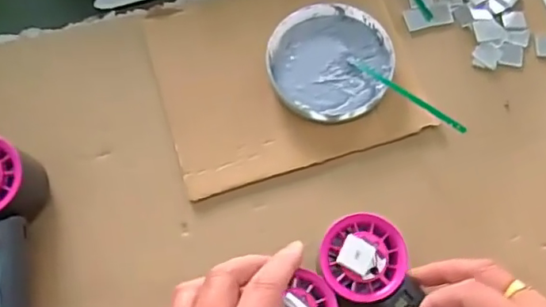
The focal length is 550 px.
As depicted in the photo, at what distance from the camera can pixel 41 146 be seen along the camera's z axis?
0.447m

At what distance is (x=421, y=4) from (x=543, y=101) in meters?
0.133

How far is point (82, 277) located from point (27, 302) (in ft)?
0.126

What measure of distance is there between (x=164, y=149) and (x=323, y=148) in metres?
0.124

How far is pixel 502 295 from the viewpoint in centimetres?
30.5

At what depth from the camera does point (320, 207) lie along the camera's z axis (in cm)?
42.2

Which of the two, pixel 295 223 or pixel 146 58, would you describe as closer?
pixel 295 223

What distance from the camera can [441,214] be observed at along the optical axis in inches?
16.36

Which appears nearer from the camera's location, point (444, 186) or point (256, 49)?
point (444, 186)

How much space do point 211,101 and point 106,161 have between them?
0.093m

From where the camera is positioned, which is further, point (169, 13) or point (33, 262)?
point (169, 13)

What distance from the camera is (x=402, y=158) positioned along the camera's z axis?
16.89 inches

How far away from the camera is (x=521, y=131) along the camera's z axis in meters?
0.437

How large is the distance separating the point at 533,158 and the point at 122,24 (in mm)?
357

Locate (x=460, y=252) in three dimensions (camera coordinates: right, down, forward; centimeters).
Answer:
(14.2, 7.4, 40.4)

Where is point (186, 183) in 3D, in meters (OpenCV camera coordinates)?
(-0.065, 0.023, 0.432)

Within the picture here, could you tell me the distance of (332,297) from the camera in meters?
0.348

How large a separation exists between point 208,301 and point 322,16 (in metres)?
0.267

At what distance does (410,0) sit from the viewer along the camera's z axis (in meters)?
0.484

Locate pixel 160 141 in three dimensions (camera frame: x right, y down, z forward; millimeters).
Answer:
(-87, -9, 446)

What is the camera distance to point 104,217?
42.7 cm
